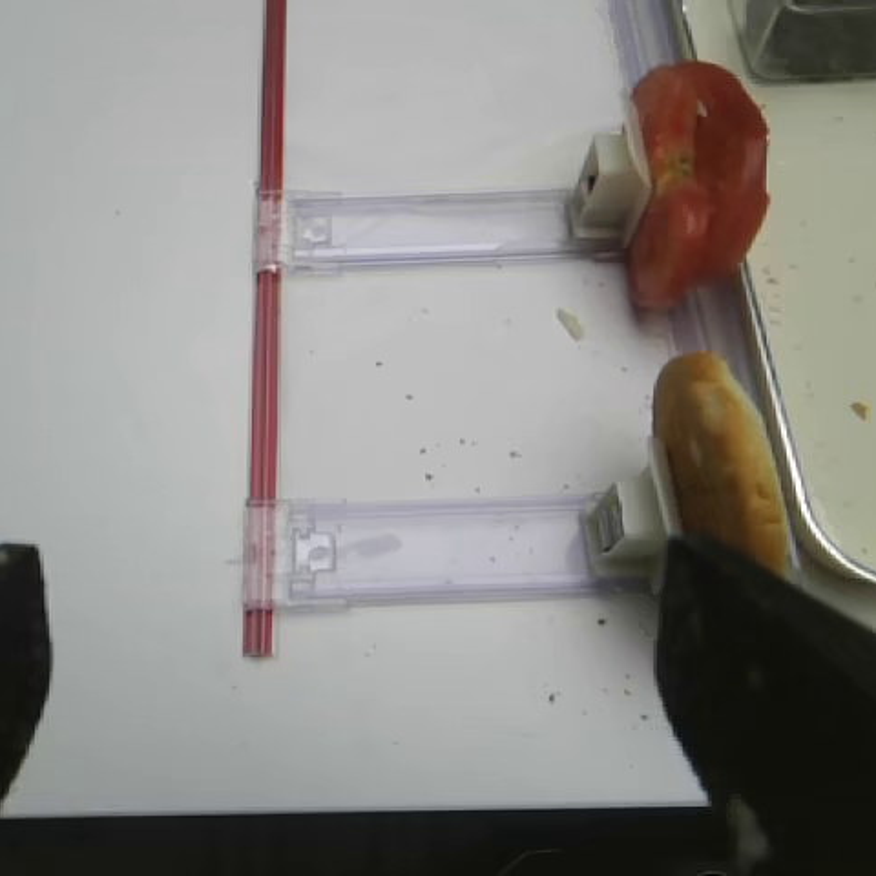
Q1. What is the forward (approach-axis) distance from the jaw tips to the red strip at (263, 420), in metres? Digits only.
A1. 0.215

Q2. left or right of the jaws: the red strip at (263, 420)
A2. left

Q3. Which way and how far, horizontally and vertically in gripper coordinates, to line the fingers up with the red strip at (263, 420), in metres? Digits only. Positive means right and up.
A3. (-0.032, -0.064)

